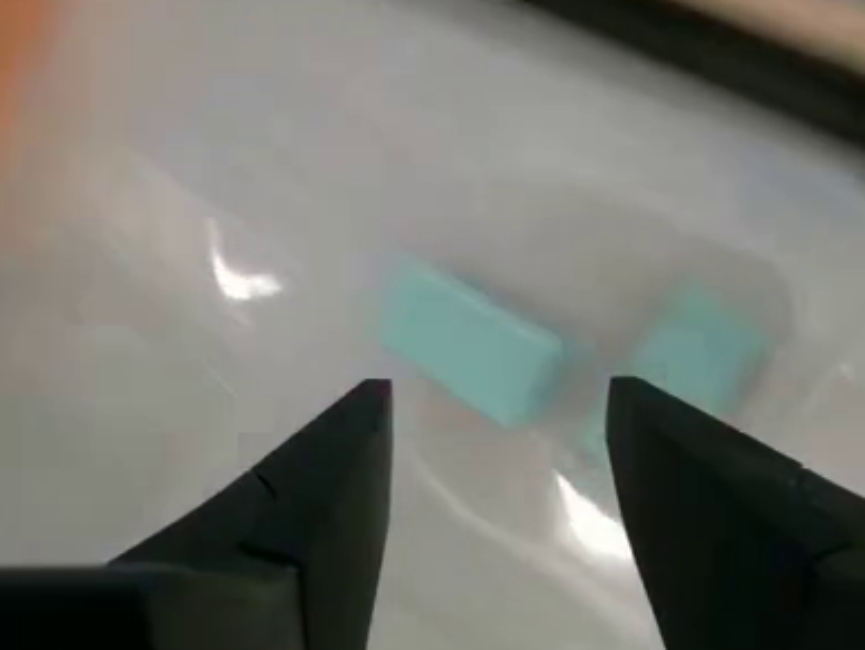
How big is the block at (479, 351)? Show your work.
Real size ≈ 6.4 cm
Edges: (384, 298), (550, 391)
Apparent size = √((550 - 384)² + (391 - 298)²) = 190 px
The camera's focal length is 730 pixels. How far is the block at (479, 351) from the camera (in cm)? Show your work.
Distance from the camera = focal length × real size / apparent size = 730 × 6.4 / 190 = 24.6 cm
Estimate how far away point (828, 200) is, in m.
0.232
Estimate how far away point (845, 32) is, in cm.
23.0
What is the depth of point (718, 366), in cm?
23.4
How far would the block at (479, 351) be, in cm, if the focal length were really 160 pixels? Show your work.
Distance from the camera = focal length × real size / apparent size = 160 × 6.4 / 190 = 5.4 cm
